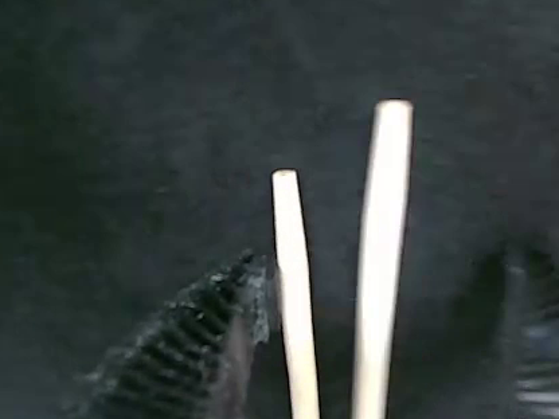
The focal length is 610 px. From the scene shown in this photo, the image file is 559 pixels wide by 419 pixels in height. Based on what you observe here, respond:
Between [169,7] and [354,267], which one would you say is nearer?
[169,7]

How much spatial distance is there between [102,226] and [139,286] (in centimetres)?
1.4

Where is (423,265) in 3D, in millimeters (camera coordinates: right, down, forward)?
(27, 11, 114)

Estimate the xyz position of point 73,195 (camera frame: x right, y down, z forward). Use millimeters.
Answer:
(-36, -3, 110)

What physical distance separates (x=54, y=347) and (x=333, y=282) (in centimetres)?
5.7

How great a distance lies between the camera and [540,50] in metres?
0.093

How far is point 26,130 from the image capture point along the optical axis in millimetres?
104

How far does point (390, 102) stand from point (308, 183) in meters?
0.020

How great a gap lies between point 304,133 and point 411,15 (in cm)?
2.6

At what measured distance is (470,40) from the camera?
0.304ft

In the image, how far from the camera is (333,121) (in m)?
0.101

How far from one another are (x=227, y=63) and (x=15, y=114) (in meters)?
0.036

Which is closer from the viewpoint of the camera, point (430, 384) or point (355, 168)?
point (355, 168)

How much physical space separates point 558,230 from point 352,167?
40 millimetres

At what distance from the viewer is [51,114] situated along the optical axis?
103 millimetres

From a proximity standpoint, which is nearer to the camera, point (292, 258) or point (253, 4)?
point (253, 4)

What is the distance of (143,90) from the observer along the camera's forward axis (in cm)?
10.0

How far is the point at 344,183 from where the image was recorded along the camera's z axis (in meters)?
0.106

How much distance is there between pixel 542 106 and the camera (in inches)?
3.82

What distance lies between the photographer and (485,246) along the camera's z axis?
0.111 meters

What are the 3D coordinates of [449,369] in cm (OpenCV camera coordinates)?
(3.5, 3.3, 12.6)
